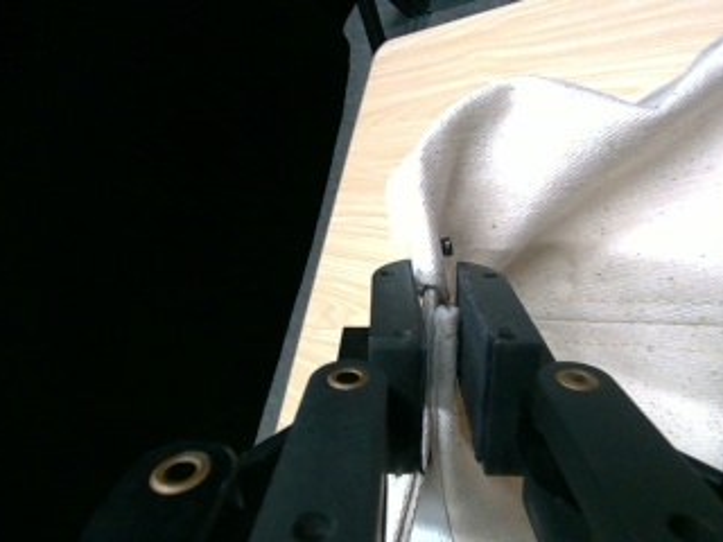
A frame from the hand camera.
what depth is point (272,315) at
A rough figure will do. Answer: 132 centimeters
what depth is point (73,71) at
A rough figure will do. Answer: 97 centimeters
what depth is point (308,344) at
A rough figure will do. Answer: 59 centimeters
